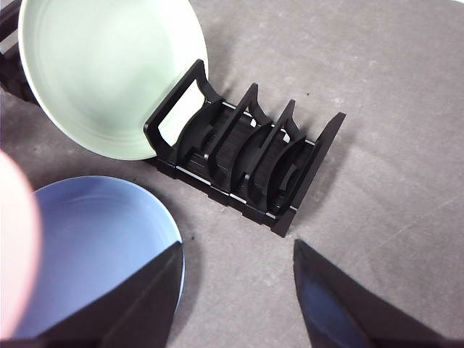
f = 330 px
| remaining TCP advance to the blue plate located at 88,247 | 17.6 cm |
| the blue plate located at 88,247 lateral offset from jaws | 15.0 cm to the left |
